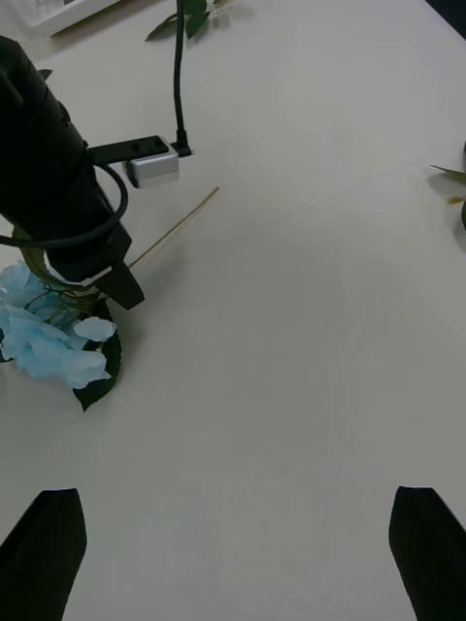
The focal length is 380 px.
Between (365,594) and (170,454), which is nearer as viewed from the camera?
(365,594)

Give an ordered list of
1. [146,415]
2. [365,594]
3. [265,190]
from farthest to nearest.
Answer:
[265,190], [146,415], [365,594]

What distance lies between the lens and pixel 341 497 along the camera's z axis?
306mm

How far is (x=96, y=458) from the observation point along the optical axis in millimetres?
367

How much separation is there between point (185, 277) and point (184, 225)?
66mm

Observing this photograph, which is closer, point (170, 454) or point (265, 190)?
point (170, 454)

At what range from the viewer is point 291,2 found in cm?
53.1

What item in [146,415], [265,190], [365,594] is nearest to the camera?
[365,594]

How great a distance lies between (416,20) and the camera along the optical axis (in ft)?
1.522

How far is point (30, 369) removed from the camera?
1.178ft

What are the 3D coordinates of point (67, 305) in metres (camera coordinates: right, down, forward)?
(-0.160, -0.007, 0.379)

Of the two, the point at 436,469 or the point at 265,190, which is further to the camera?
the point at 265,190

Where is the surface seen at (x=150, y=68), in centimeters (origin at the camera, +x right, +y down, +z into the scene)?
(-11.3, -35.8, 55.5)

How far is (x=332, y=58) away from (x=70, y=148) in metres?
0.383

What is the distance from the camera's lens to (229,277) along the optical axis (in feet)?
1.314

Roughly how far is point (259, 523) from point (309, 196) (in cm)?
32.2

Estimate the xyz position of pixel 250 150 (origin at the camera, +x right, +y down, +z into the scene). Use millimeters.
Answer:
(27, -192, 454)

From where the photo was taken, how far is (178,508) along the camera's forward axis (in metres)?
0.333

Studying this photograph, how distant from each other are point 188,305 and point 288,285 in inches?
4.14

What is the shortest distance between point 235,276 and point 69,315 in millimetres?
170

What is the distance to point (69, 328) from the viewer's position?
1.175 ft

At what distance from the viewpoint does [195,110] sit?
1.647 ft

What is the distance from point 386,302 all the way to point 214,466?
21.6 cm
